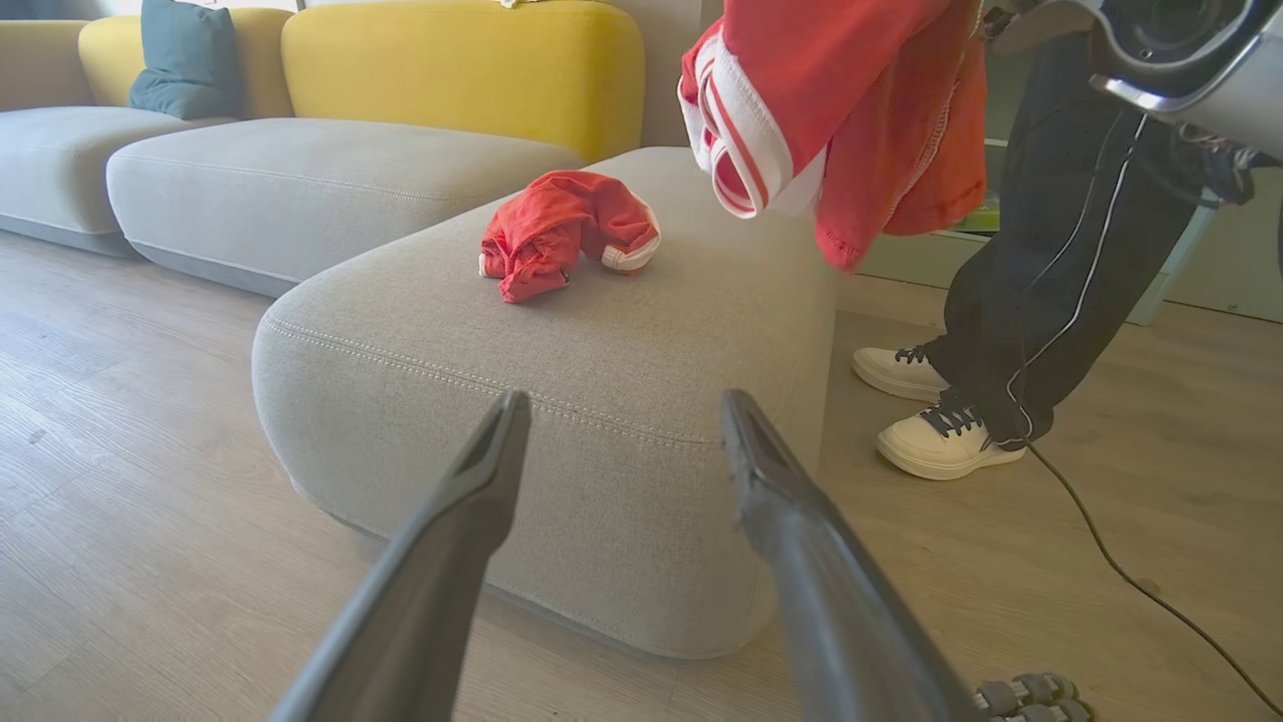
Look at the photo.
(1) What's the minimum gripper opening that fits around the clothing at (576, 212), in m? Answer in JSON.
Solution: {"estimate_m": 0.092}
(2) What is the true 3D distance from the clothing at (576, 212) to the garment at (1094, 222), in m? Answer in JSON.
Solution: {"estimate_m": 0.634}
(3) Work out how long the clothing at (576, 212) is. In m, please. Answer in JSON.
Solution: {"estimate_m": 0.168}
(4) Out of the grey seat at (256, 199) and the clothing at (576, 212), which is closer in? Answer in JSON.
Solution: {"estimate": "clothing"}
